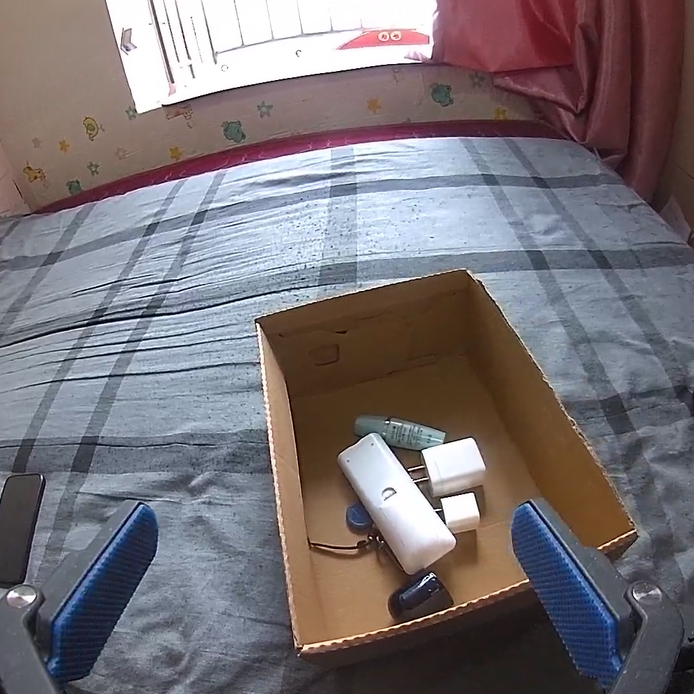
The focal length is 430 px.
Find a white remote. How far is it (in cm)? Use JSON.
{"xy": [395, 501], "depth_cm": 34.1}
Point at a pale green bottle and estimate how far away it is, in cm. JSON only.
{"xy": [400, 431], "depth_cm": 39.6}
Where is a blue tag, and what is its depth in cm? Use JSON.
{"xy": [357, 516], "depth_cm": 36.7}
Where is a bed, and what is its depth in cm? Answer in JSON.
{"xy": [172, 316], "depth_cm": 63.3}
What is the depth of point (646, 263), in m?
0.547
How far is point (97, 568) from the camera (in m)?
0.076
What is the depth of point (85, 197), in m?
1.327
